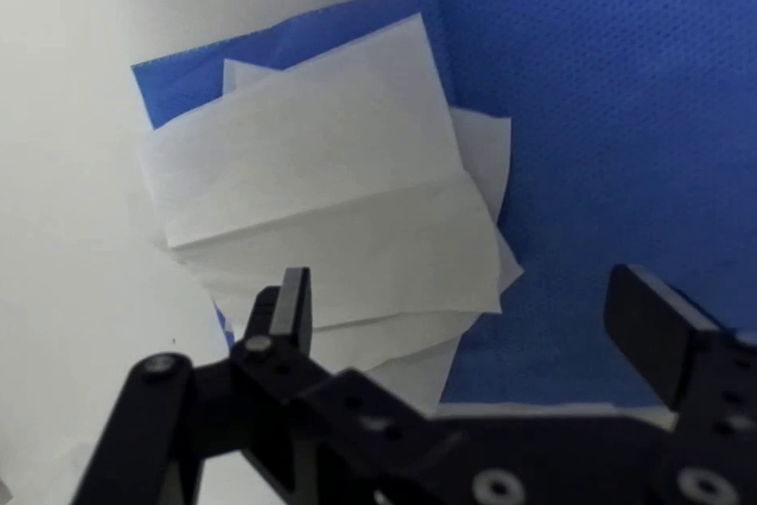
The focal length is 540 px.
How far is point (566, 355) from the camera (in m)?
0.31
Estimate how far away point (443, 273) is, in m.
0.30
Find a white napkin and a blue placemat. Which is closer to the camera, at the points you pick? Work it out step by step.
White napkin: pixel (305, 174), depth ≈ 29.0 cm
Blue placemat: pixel (662, 47), depth ≈ 24.4 cm
Compare the depths: 24.4 < 29.0
Closer to the camera: blue placemat
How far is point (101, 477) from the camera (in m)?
0.08
